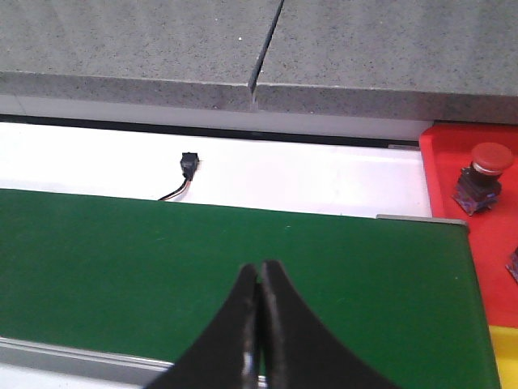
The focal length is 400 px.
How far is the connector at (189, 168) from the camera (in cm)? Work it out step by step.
Physical span ≈ 3.8 cm
Endpoints: (189, 152), (189, 181)
Span in the image = 181 − 152 = 29 px
Depth = focal length × physical span ÷ span in the image = 400 × 3.8 ÷ 29 = 52.4 cm
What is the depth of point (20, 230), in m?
0.38
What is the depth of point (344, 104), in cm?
47.3
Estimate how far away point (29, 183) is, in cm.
52.2
